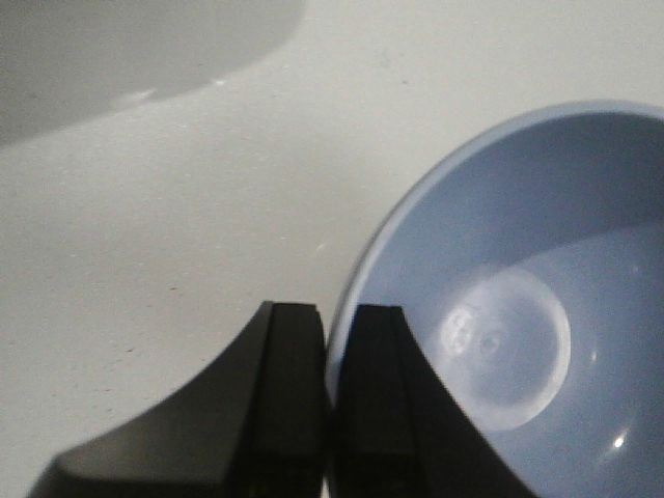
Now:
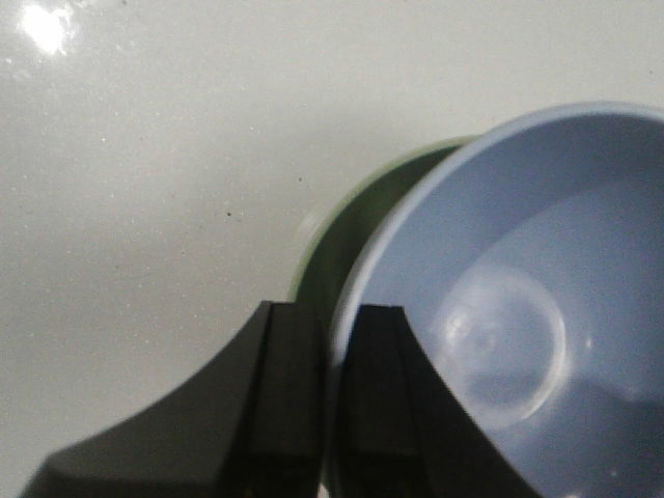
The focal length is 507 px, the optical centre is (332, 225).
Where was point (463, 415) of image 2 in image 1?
on the gripper
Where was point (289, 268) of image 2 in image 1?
hidden
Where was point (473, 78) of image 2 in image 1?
hidden
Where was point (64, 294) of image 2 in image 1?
[320, 278]
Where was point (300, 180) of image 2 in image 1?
hidden
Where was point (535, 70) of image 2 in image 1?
out of view
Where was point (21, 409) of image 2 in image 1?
hidden
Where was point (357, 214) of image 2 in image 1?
hidden
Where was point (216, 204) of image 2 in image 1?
hidden
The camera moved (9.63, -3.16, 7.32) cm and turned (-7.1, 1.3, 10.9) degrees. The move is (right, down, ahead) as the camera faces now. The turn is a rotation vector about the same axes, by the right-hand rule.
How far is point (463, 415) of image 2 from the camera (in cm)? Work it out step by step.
Same point in image 1: it moves with the camera, so can't triangulate
Estimated depth ≈ 8.0 cm
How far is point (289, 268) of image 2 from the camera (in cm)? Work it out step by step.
Same point in image 1: hidden, so can't triangulate
Estimated depth ≈ 21.3 cm
